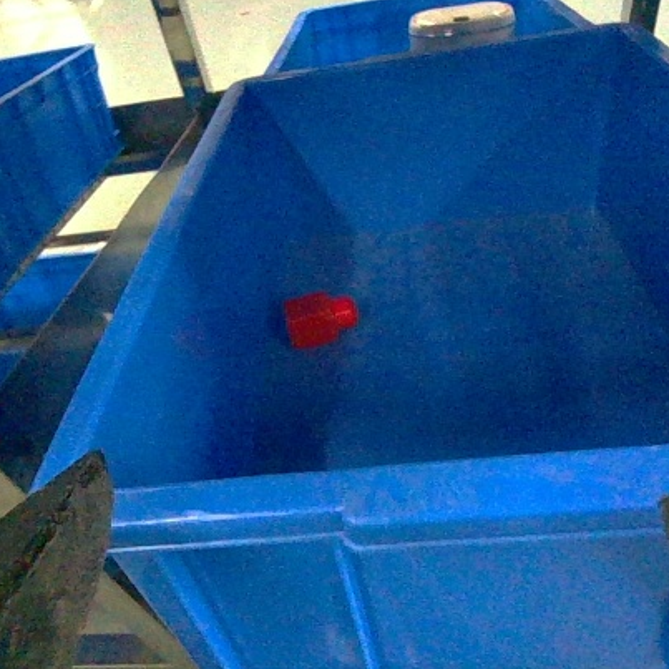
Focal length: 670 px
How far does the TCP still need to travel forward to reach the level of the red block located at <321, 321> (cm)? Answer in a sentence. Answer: In the pointing direction, the distance still to close between the jaws and the red block located at <321, 321> is 40 cm.
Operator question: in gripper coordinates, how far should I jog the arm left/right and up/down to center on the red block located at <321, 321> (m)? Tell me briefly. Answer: Shift 0.02 m left and 0.20 m down.
